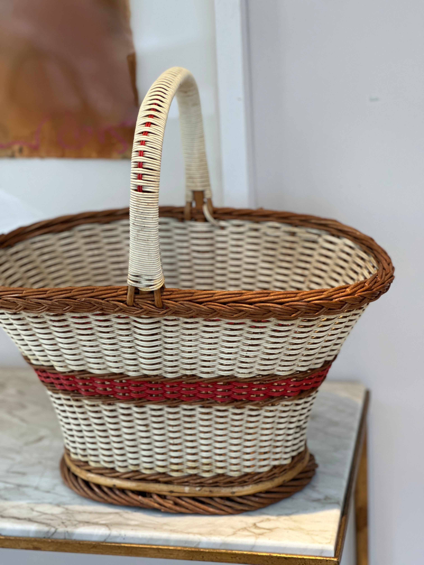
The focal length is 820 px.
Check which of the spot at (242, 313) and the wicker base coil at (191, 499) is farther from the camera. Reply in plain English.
Probably the wicker base coil at (191, 499).

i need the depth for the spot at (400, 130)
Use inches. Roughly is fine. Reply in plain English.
Maybe 39 inches.

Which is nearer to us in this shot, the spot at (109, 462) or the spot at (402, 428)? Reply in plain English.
Closer: the spot at (109, 462)

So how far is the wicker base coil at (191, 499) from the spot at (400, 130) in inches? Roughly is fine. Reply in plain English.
The distance is about 19 inches.

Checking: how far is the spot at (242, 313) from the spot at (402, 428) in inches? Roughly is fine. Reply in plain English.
I get 18 inches.

